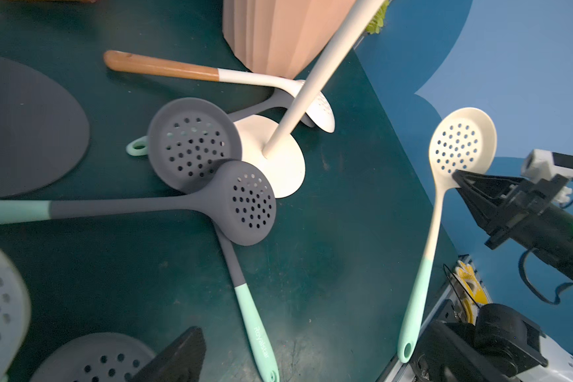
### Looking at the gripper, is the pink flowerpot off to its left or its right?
left

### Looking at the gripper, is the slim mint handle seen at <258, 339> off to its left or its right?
left

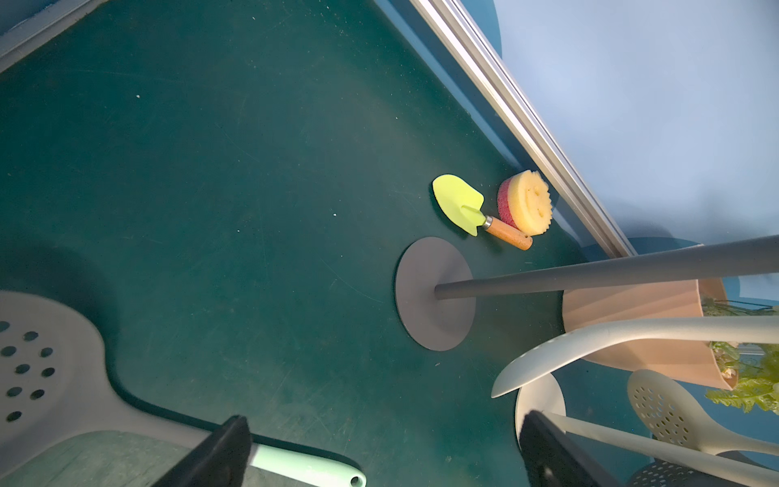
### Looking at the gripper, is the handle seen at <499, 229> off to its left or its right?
right

